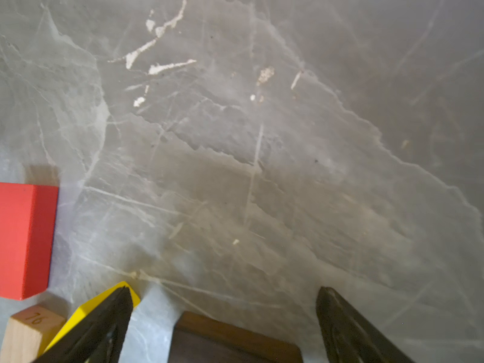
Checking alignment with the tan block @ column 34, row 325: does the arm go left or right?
Left
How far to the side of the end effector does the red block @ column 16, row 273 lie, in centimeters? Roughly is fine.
Left 11 centimeters
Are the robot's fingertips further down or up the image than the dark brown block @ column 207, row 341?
Up
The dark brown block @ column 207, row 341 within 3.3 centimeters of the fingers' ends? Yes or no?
Yes
